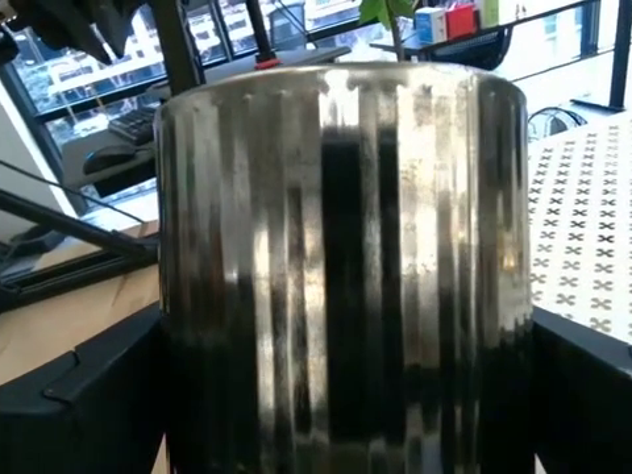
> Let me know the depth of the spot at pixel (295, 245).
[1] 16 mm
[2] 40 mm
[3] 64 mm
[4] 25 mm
3
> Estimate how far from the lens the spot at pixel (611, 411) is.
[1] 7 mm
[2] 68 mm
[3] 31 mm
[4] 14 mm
2
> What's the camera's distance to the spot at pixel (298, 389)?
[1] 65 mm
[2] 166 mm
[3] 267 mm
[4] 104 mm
1
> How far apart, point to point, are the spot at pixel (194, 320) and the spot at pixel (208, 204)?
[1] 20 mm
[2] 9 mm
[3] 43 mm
1
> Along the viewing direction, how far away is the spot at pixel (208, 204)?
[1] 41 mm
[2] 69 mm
2
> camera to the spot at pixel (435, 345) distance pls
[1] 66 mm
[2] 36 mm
1
